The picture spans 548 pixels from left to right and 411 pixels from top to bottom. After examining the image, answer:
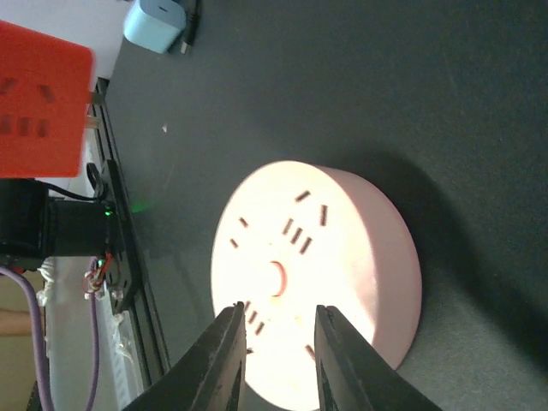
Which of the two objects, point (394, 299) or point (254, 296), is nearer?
point (394, 299)

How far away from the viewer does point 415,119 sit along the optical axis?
129 millimetres

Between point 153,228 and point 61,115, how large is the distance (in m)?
0.19

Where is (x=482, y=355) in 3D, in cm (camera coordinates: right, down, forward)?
(6.7, 4.7, 10.5)

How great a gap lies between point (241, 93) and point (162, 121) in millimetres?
138

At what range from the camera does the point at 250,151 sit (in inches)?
8.33

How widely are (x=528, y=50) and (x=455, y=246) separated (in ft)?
0.21

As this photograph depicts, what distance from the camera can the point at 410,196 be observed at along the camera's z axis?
12.8cm

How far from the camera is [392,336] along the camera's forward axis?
0.11m

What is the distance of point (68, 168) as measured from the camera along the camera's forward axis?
15.3 cm

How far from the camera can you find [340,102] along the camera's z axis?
15.9 cm

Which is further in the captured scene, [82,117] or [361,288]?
[82,117]

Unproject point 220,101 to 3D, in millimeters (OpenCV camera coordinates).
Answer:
(-37, -77, 246)

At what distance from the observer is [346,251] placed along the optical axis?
114 mm

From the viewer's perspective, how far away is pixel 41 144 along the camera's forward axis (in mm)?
141

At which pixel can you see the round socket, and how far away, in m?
[317,274], 0.123 m

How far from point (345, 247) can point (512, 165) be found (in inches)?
2.27

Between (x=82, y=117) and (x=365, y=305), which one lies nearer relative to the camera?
(x=365, y=305)
